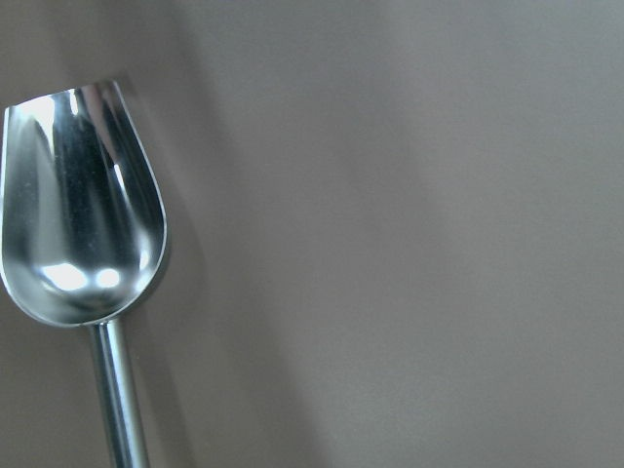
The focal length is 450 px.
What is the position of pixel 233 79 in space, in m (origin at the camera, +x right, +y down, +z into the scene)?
(-0.049, -0.095, 0.280)

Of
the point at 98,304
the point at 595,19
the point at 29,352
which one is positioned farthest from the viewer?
the point at 29,352

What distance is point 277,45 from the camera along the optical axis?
278mm

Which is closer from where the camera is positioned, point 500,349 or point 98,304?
point 98,304

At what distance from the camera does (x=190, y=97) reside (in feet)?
0.924

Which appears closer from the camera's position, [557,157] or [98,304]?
[98,304]

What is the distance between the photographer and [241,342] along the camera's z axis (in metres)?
0.287

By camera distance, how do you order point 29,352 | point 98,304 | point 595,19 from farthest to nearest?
point 29,352 > point 595,19 > point 98,304

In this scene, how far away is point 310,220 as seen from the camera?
0.925 ft

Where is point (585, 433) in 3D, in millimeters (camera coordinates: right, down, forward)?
(170, 126, 281)

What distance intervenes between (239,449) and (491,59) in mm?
290

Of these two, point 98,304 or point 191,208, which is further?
point 191,208

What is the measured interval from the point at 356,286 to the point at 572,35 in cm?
20.1

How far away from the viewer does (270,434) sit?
0.288 metres

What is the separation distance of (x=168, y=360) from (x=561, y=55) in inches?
12.14

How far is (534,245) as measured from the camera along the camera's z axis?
277 mm

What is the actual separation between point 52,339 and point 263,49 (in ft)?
0.754

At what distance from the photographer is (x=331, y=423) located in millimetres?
286

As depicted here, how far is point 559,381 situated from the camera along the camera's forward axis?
280 millimetres

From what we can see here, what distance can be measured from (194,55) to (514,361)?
276 millimetres

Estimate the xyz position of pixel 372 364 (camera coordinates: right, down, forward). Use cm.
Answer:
(3.8, 8.3, 28.4)

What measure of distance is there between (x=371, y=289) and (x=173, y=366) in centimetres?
13.6

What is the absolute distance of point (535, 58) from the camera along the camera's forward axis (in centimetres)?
27.2
